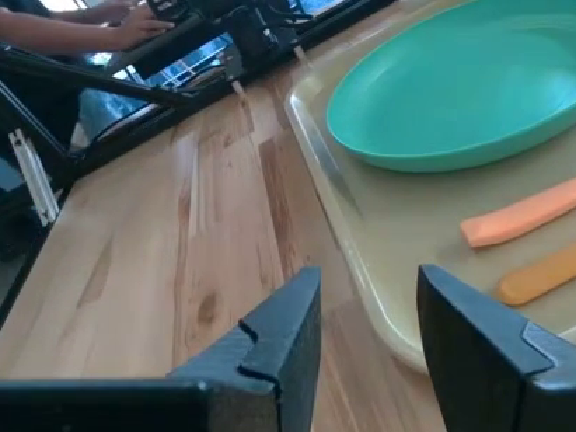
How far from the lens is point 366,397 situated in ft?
0.779

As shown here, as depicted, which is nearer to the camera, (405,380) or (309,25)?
(405,380)

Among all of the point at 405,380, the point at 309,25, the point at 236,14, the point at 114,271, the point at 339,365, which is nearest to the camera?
the point at 405,380

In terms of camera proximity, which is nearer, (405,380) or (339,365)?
(405,380)

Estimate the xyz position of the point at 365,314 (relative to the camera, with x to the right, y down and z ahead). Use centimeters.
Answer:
(4.8, 6.0, 27.7)

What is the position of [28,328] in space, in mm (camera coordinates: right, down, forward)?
(-256, 112, 477)

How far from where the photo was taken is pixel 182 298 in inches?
15.12

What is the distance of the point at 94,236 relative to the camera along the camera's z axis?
1.857ft

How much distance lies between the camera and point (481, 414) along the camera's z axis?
2.78 inches

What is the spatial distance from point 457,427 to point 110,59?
1115mm

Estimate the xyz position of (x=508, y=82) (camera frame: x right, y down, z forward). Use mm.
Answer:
(185, -113, 365)

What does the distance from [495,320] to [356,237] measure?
24.5 centimetres

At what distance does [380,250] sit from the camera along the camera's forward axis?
305mm

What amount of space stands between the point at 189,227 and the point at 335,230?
0.196 m

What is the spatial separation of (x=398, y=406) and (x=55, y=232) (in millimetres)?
559

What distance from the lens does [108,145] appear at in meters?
0.761

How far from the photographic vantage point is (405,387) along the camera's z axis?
0.230 m

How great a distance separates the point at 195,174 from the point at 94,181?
9.71 inches

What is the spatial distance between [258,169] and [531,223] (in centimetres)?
29.6

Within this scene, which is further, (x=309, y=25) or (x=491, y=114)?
(x=309, y=25)

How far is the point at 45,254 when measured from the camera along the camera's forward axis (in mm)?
598

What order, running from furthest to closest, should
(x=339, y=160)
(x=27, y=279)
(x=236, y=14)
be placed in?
1. (x=236, y=14)
2. (x=27, y=279)
3. (x=339, y=160)

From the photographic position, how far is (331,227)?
357mm
